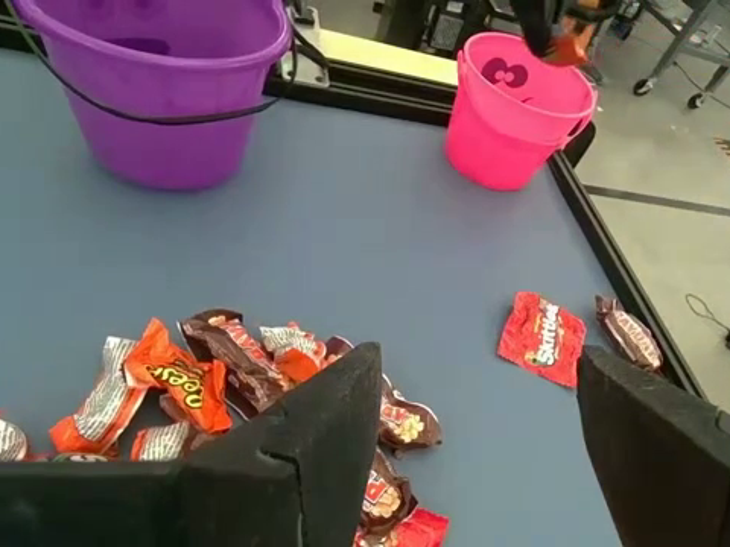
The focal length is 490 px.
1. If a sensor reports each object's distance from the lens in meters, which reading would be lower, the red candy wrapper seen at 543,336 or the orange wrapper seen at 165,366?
the orange wrapper
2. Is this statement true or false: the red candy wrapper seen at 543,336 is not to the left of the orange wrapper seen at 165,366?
true
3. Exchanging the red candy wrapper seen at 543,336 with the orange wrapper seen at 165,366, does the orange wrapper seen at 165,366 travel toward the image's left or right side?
right
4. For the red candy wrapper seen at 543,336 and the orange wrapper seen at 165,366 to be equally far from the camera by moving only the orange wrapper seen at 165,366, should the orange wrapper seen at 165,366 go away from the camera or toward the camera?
away from the camera
